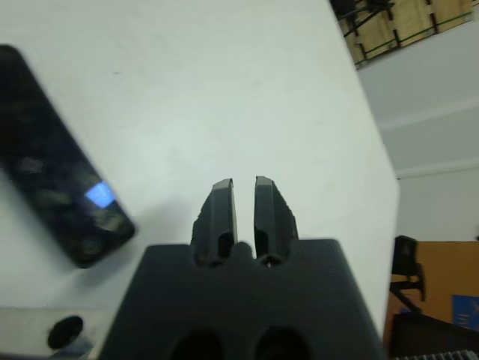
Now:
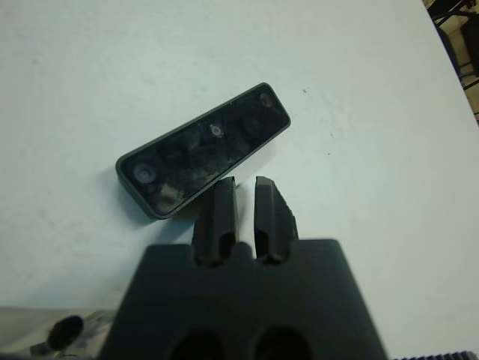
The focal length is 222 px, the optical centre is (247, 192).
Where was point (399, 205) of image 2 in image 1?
[242, 136]
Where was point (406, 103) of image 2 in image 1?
[256, 19]
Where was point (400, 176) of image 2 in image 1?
[245, 104]
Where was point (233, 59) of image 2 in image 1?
out of view
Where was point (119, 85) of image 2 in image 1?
out of view
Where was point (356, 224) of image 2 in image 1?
[175, 161]
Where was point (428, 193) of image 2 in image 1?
[283, 122]
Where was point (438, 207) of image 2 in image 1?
[296, 135]
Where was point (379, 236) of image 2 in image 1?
[213, 171]
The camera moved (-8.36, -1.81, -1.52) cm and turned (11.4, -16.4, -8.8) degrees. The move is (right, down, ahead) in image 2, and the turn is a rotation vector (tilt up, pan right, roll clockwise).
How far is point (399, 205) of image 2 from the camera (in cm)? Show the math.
Match in image 1: (242, 136)
Lens distortion: small
Without the rotation = (242, 136) rotated by (-11.4, 16.4, 8.8) degrees = (312, 185)
Parallax in x = 312 − 399 = -87 px
Pixels from centre = 312 − 247 = 65 px
Depth = (focal length × move right − pixels from centre × move ahead) ÷ parallax = (222 × (-8.36) − 65 × (-1.52)) ÷ (-87) = (-1855.92 − (-98.8)) ÷ (-87) = -1757.12 ÷ (-87) = 20.2 cm
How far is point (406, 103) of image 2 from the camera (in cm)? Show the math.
Match in image 1: (256, 19)
Lens distortion: small
Without the rotation = (256, 19) rotated by (-11.4, 16.4, 8.8) degrees = (339, 80)
Parallax in x = 339 − 406 = -67 px
Pixels from centre = 339 − 247 = 92 px
Depth = (focal length × move right − pixels from centre × move ahead) ÷ parallax = (222 × (-8.36) − 92 × (-1.52)) ÷ (-67) = (-1855.92 − (-139.84)) ÷ (-67) = -1716.08 ÷ (-67) = 25.6 cm
